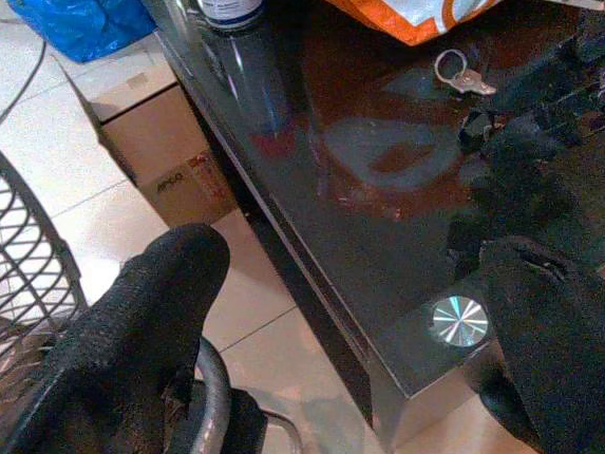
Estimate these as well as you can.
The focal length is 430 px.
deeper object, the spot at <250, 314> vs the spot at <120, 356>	The spot at <250, 314>
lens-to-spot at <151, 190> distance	0.834m
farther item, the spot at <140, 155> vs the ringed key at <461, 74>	The spot at <140, 155>
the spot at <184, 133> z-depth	0.833m
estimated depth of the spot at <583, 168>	0.251m
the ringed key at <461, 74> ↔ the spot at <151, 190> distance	0.669m
